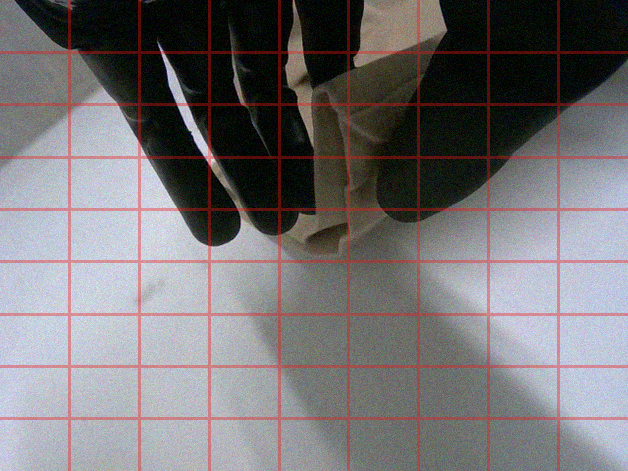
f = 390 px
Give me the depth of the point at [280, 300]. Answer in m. About 0.243 metres from the camera.
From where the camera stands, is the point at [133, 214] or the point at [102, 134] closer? The point at [133, 214], by the look of it.
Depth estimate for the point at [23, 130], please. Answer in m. Around 0.650 metres.
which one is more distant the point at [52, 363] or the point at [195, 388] The point at [52, 363] sits farther back.
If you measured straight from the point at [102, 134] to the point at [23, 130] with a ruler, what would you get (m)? approx 0.222 metres
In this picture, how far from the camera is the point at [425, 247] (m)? I'd estimate 0.224 metres.
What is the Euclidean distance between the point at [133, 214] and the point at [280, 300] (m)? About 0.206 metres, straight-line.
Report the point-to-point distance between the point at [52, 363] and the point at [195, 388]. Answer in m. approx 0.145 metres
